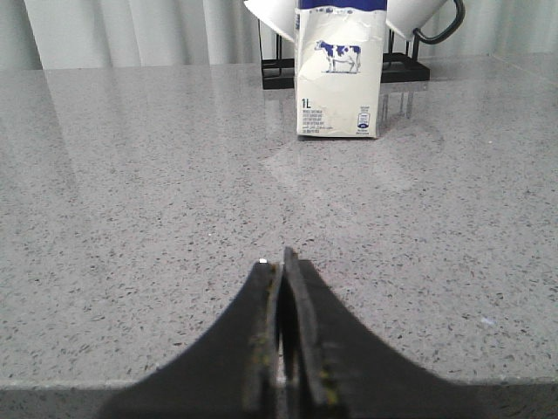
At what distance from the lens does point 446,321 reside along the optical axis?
195 millimetres

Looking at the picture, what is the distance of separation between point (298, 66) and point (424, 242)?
193mm

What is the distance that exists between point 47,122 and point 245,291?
0.466 meters

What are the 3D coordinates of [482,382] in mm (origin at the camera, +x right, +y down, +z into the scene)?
(78, 74, 168)

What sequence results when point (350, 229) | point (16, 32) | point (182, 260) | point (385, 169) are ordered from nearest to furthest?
point (182, 260) < point (350, 229) < point (385, 169) < point (16, 32)

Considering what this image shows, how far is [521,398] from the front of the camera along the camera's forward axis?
170mm

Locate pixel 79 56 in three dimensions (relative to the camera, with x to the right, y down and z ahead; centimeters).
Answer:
(-33.6, -22.8, 73.0)

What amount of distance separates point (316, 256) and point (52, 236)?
6.48 inches

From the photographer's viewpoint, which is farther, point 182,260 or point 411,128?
point 411,128

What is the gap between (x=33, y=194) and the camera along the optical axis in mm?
323

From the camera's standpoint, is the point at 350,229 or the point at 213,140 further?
the point at 213,140

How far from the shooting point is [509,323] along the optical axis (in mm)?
193

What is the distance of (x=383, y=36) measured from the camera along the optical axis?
35.1 centimetres

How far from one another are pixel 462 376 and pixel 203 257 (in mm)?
142

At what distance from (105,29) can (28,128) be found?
1.099ft

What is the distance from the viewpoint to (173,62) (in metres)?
0.738

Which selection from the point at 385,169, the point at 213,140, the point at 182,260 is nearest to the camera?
the point at 182,260

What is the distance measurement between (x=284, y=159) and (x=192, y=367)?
30.6 centimetres

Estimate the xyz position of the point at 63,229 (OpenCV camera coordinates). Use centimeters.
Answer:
(-13.8, 2.4, 27.7)

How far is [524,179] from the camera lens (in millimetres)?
315

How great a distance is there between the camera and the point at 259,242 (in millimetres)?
256

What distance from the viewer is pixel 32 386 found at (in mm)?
174
